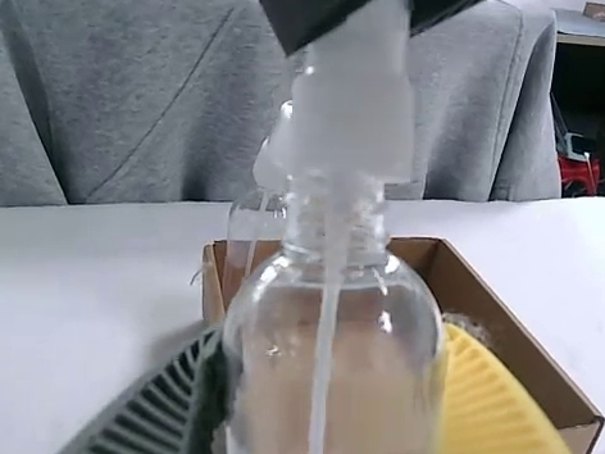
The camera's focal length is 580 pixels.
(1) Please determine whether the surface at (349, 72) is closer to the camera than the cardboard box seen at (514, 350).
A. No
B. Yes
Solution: B
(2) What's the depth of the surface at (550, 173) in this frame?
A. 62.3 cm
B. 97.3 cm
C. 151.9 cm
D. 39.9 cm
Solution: A
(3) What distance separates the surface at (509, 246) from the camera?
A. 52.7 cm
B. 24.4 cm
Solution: A
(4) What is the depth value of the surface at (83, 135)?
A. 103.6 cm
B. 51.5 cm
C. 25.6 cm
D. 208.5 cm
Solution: B
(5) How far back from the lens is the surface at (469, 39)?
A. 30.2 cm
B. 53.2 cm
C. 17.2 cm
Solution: B
